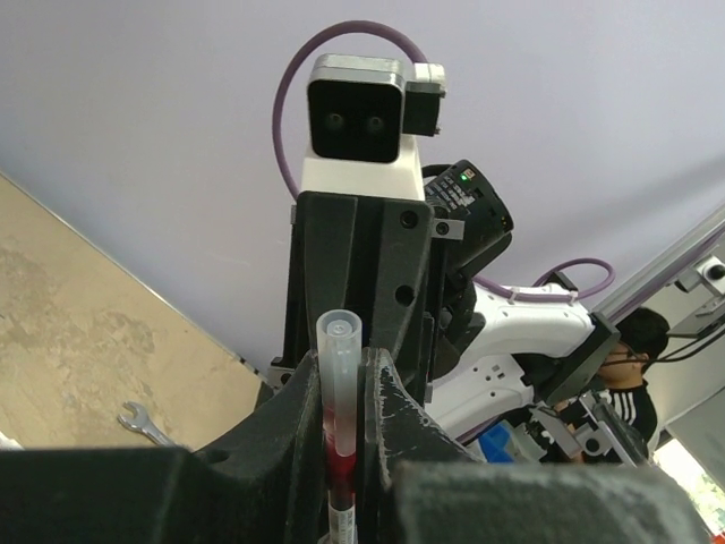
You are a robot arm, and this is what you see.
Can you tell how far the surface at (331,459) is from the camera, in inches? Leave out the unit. 4.8
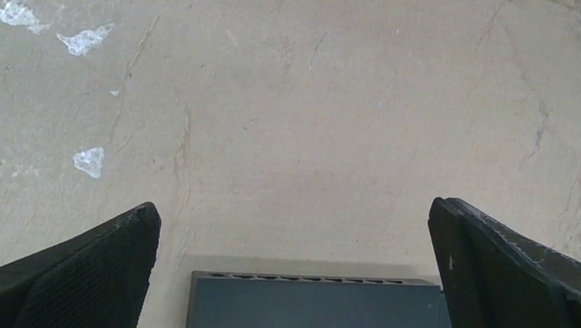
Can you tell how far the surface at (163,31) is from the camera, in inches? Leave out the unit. 11.4
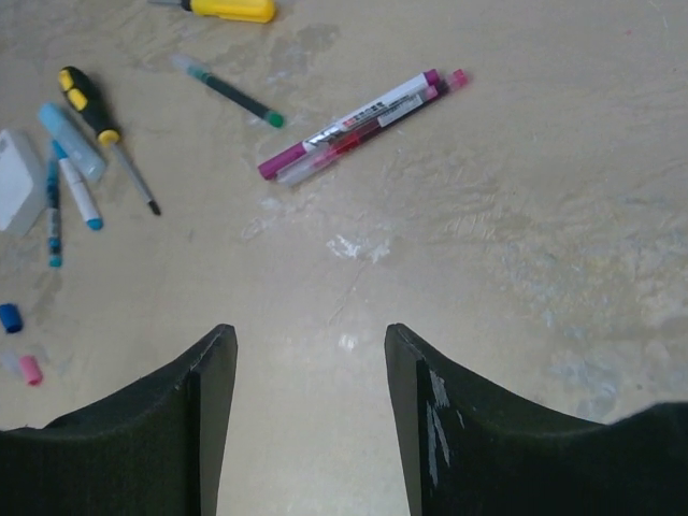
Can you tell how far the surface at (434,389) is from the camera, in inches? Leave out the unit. 3.7
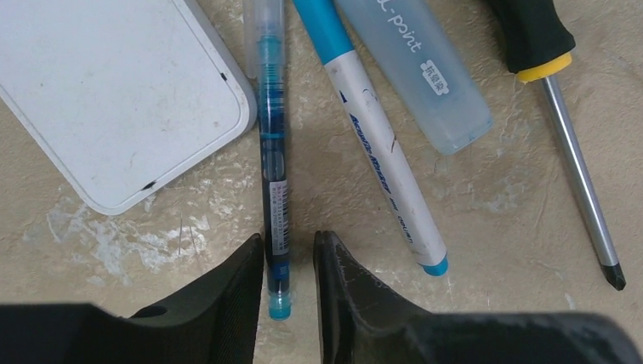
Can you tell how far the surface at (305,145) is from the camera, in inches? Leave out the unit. 5.6
